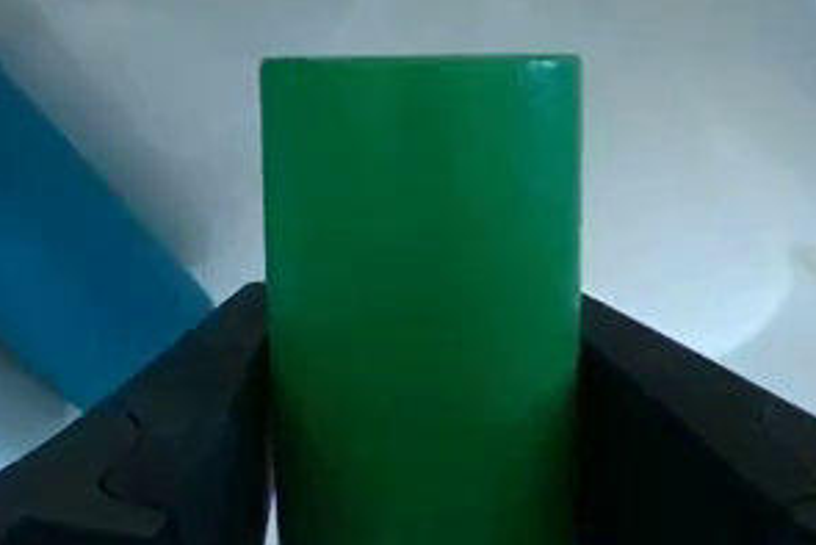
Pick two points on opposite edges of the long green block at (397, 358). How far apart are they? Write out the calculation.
Real size ≈ 2.7 cm
Endpoints: (269, 358), (576, 358)
Size in pixels = 576 − 269 = 307 px
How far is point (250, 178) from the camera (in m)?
0.17
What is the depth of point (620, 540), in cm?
7.9
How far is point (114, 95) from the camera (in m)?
0.16
